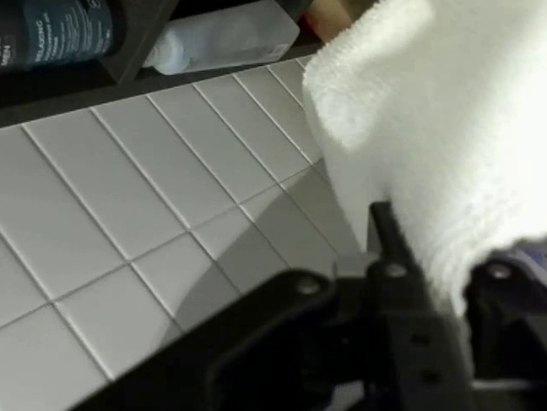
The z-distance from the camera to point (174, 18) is 0.619 m.
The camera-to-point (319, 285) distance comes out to 0.120 m.
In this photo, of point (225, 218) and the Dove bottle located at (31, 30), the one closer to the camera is the Dove bottle located at (31, 30).
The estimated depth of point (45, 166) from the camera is 0.525 m.
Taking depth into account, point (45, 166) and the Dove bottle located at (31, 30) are 0.110 m apart.
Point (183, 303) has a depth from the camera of 0.521 m.
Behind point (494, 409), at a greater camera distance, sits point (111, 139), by 0.491 m.
